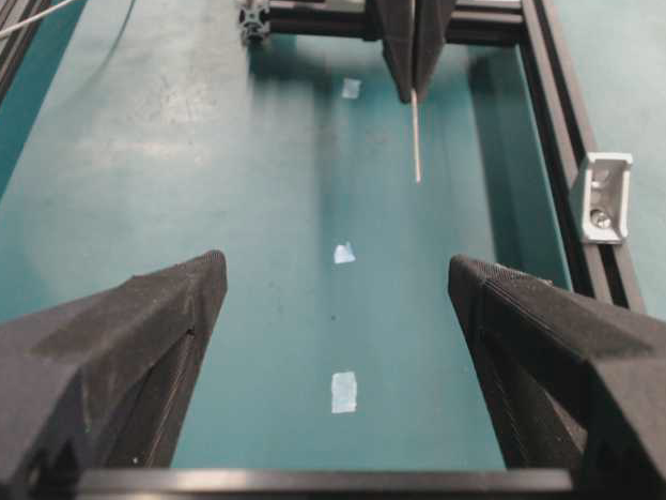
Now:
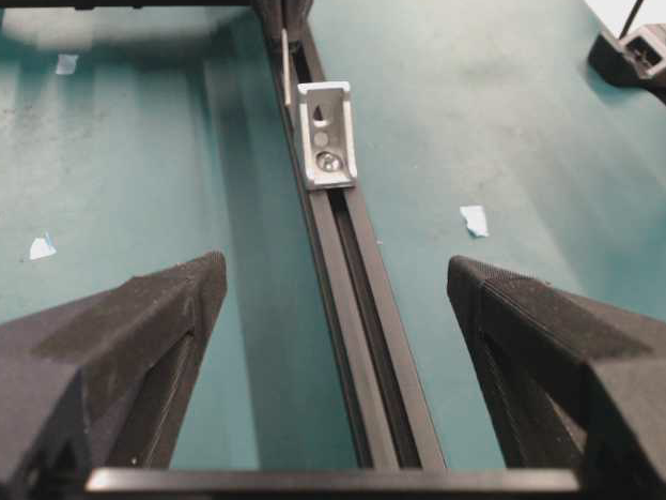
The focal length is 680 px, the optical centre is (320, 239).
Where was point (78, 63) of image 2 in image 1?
[361, 89]
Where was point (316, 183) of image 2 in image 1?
[591, 238]
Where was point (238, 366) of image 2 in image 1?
hidden
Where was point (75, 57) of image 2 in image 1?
[358, 82]
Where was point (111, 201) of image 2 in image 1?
[395, 220]
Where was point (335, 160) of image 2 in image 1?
[607, 218]
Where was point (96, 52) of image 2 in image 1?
[376, 80]
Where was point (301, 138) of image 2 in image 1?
[582, 198]
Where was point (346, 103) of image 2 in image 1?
[626, 172]
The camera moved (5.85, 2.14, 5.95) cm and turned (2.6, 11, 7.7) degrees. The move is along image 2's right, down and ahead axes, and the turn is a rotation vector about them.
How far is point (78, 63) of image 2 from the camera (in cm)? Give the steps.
Match in image 1: (361, 89)
Lens distortion: small
With the camera's turn undone = (361, 89) rotated by (-2.6, -11, -7.7) degrees = (212, 124)
Disparity in x = 212 - 78 = 134 px
Pixels from centre = 212 - 320 = -108 px
Depth = (focal length · move right - pixels from centre · move ahead) / disparity = (680 · 5.85 - (-108) · 5.95) / 134 = (3978 - (-642.6)) / 134 = 4620.6 / 134 = 34.5 cm
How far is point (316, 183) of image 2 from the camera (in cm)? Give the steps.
Match in image 1: (591, 238)
Lens distortion: small
With the camera's turn undone = (591, 238) rotated by (-2.6, -11, -7.7) degrees = (449, 242)
Disparity in x = 449 - 316 = 133 px
Pixels from centre = 449 - 320 = 129 px
Depth = (focal length · move right - pixels from centre · move ahead) / disparity = (680 · 5.85 - 129 · 5.95) / 133 = (3978 - 767.55) / 133 = 3210.45 / 133 = 24.1 cm
